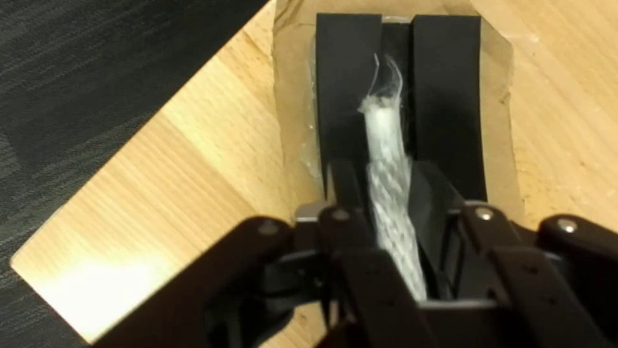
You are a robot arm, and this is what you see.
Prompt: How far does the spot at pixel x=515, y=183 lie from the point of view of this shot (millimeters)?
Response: 200 mm or so.

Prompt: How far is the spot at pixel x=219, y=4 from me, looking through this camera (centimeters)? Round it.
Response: Roughly 97 cm from the viewpoint.

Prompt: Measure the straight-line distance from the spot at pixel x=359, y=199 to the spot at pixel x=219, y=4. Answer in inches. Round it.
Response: Close to 36 in.

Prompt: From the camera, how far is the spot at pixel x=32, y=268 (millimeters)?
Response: Close to 280 mm.

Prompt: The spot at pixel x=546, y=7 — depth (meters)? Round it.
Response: Somewhere near 0.24 m.

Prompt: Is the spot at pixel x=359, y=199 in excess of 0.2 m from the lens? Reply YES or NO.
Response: NO

